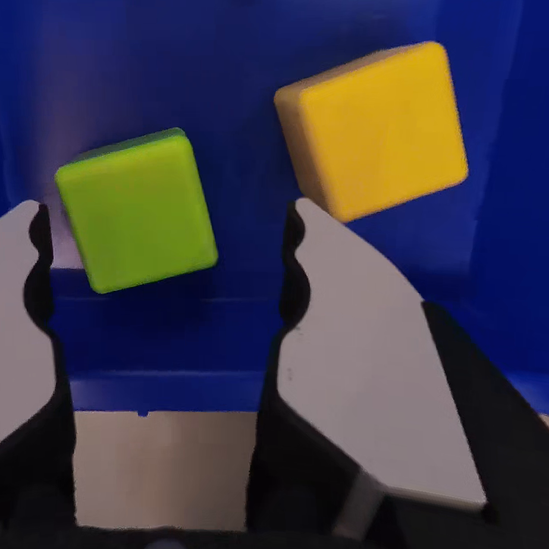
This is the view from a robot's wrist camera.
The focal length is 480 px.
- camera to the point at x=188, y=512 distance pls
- Around 9.4in.
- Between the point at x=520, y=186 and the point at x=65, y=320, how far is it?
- Around 6.7in.
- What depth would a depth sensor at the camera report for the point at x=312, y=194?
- Around 6.6in.
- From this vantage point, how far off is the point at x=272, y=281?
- Around 7.9in.
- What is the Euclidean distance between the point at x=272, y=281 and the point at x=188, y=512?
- Around 5.0in.
